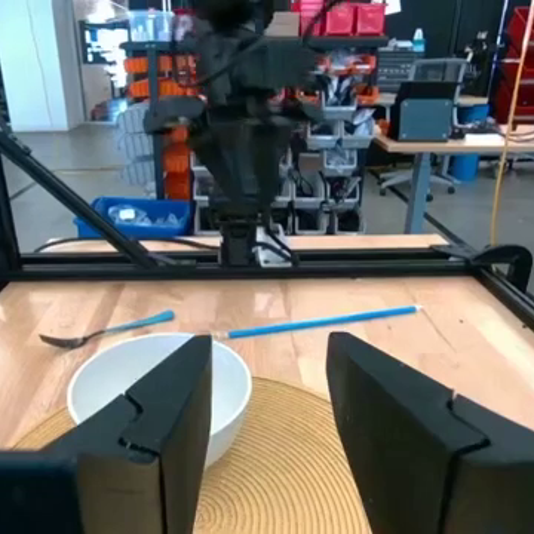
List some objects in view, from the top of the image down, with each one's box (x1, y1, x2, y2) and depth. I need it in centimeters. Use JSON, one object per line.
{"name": "office chair", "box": [380, 58, 467, 194], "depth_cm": 336.1}
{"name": "blue plastic bin", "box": [74, 197, 190, 239], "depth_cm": 243.2}
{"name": "white bowl", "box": [67, 334, 252, 467], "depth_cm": 44.5}
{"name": "round woven placemat", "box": [16, 378, 368, 534], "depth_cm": 40.0}

